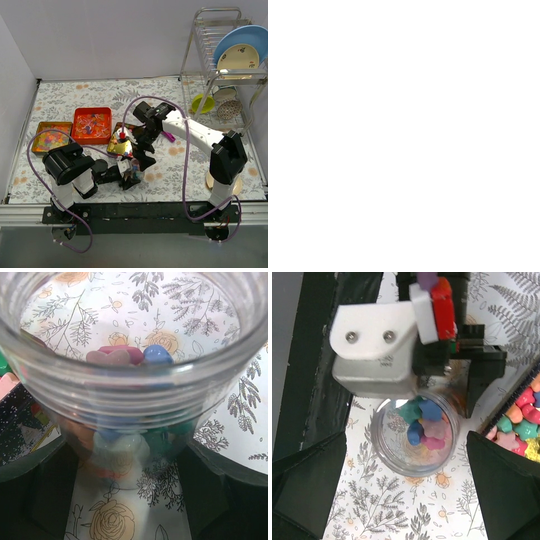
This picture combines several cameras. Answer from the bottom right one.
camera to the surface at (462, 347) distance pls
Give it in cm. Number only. 14.8
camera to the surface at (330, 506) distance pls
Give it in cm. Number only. 12.2
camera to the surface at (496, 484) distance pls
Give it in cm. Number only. 9.9
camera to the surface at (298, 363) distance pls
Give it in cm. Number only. 33.3
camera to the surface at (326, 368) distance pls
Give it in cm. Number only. 31.9
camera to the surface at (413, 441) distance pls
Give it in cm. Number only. 21.3
